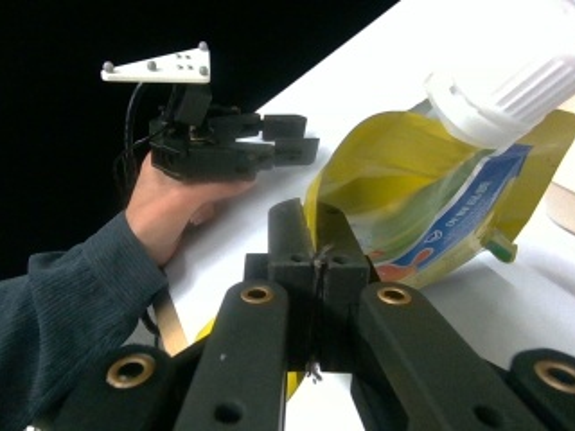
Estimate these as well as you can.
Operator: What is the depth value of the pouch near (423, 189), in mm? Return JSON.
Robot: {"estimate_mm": 136}
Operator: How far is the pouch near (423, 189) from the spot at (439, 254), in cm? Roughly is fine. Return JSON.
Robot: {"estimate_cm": 6}
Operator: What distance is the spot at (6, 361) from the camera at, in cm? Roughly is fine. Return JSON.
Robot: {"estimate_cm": 30}
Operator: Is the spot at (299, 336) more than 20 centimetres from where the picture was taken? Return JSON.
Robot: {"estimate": false}
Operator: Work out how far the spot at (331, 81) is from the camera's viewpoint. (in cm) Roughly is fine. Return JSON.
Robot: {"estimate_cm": 45}
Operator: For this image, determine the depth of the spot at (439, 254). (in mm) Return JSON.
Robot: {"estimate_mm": 179}
